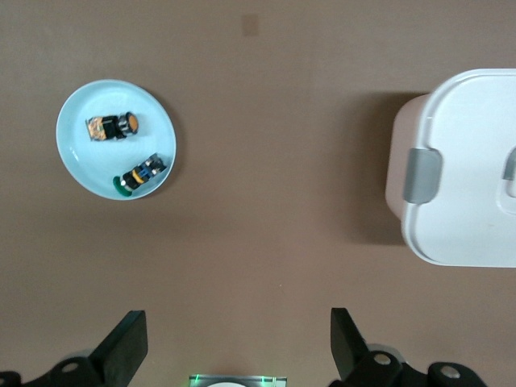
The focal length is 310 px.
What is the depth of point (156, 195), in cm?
52.3
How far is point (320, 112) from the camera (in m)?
0.488
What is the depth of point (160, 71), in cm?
47.1
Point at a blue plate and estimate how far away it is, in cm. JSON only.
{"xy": [93, 161], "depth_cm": 50.5}
